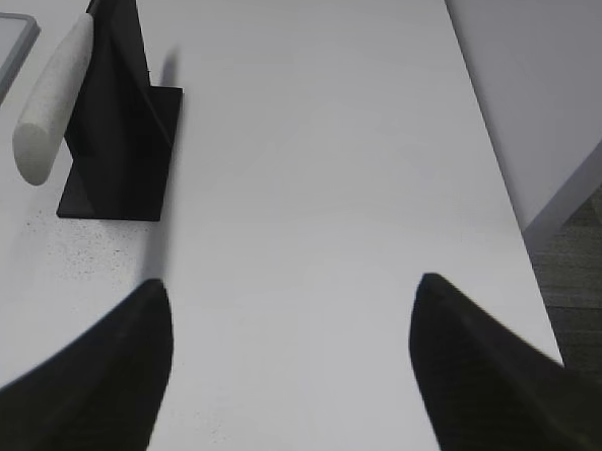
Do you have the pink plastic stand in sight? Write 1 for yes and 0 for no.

0

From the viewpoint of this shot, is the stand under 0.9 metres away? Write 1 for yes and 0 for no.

1

